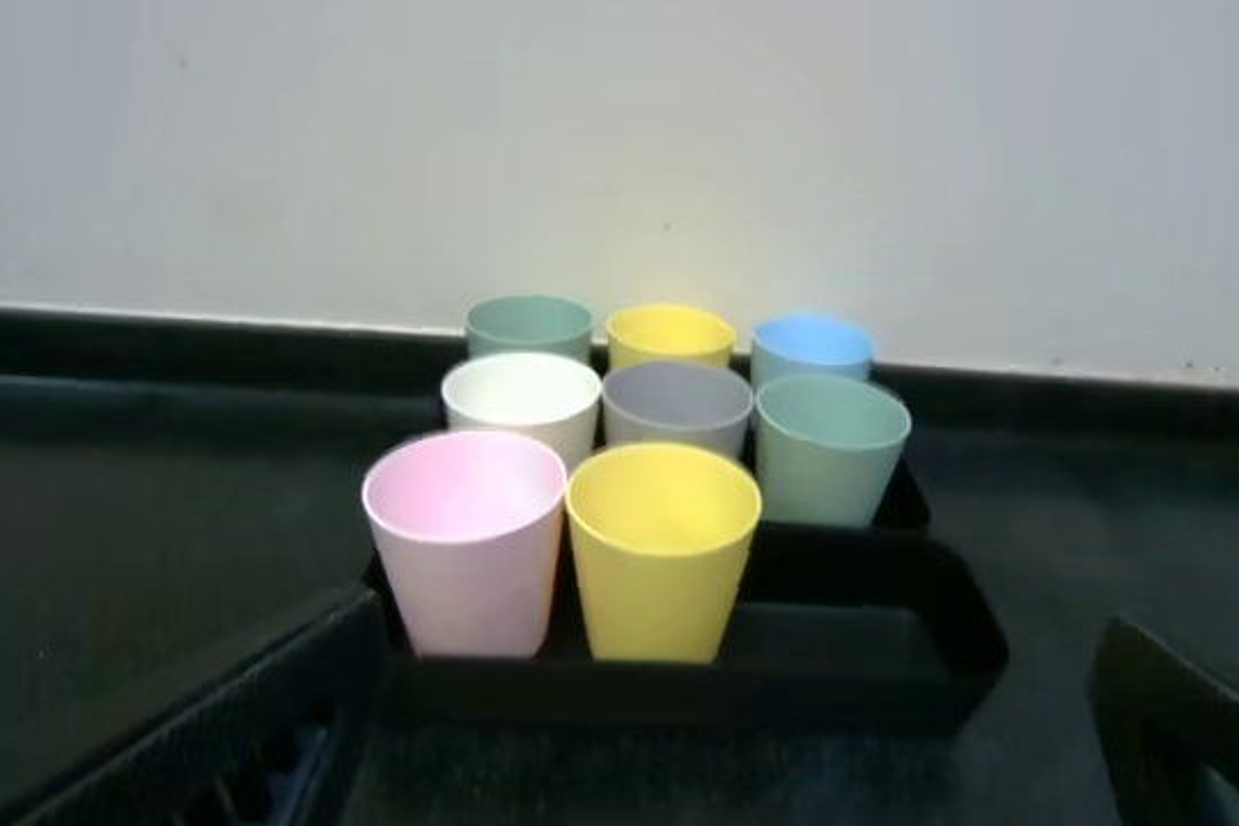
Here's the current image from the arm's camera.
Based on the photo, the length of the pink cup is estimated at 8.8cm.
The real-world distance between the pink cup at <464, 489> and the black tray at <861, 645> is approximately 19.0cm.
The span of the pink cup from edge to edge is 6.2cm.
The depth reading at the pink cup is 30.7cm.
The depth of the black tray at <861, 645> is 34.1cm.
